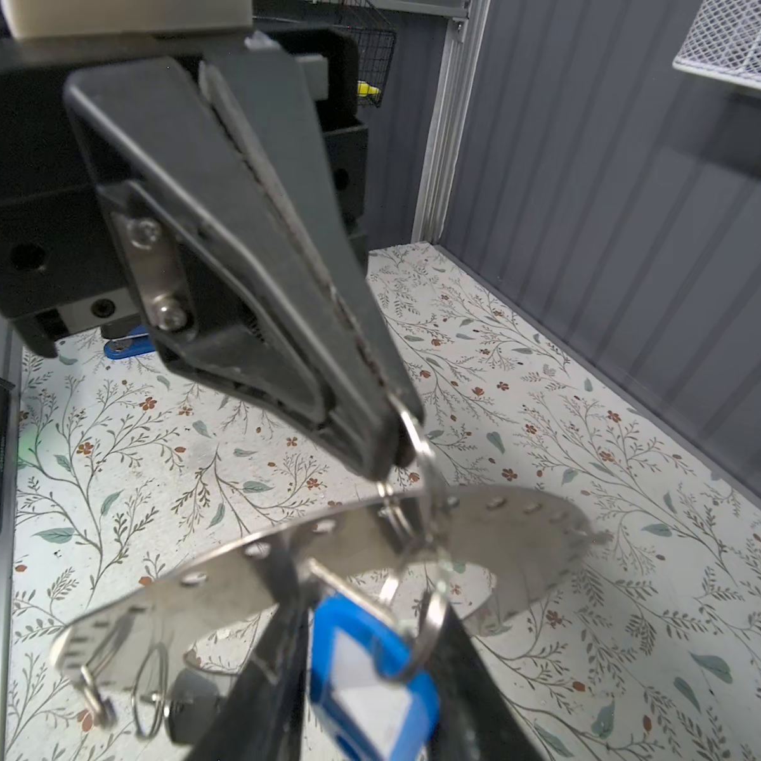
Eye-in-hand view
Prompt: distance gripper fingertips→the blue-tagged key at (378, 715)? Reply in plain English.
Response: Straight-line range from the fingertips to the blue-tagged key at (378, 715): 30 millimeters.

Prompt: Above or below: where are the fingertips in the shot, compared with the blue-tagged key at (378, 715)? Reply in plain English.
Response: In the shot, the fingertips are above the blue-tagged key at (378, 715).

